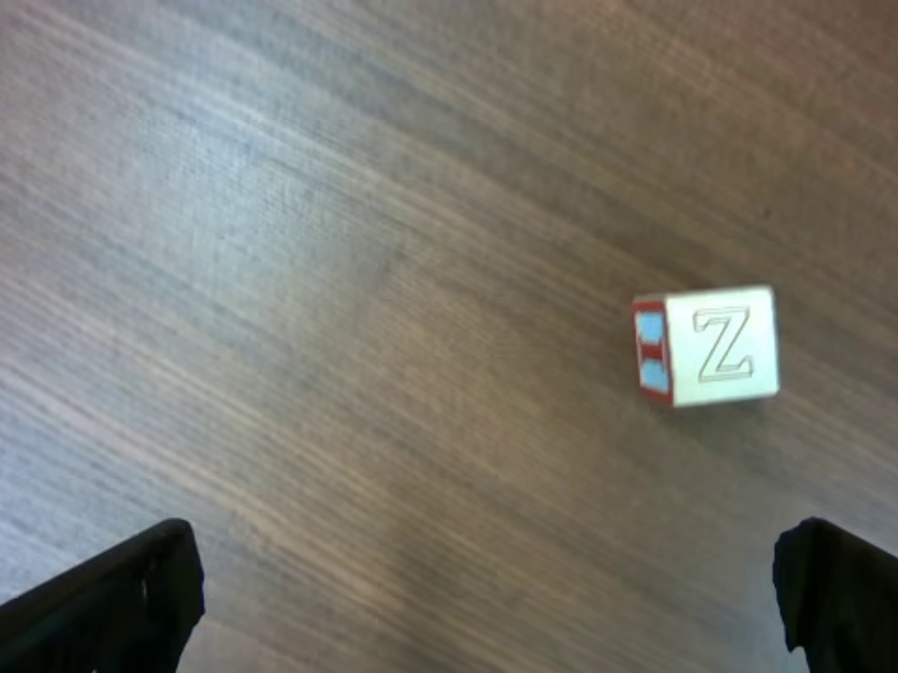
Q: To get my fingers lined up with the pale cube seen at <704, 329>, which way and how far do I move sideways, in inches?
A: right: 2.2 in
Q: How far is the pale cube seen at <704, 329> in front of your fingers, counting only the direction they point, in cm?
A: 7.7 cm
